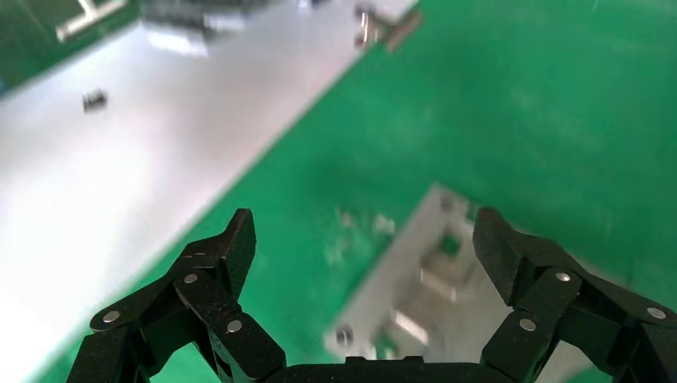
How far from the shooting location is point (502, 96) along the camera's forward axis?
313 mm
